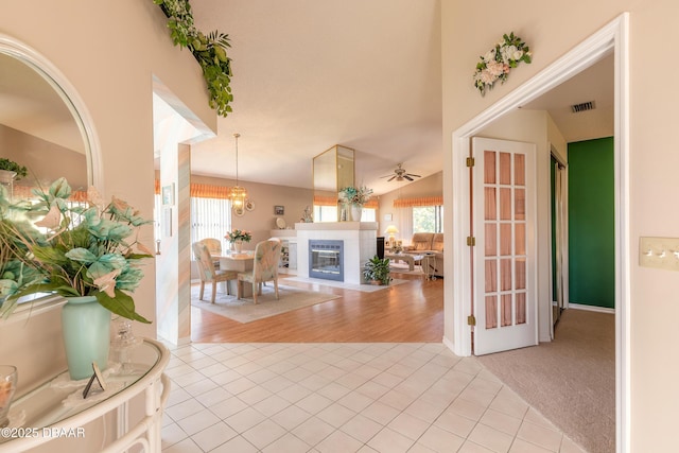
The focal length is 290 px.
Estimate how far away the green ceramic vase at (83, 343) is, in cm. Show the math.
Edge pixels: (86, 296), (86, 379)
True size ≈ 24.4 cm
Size in the image = 379 - 296 = 83 px
Depth = focal length * true size / size in the image = 290 * 24.4 / 83 = 85.3 cm
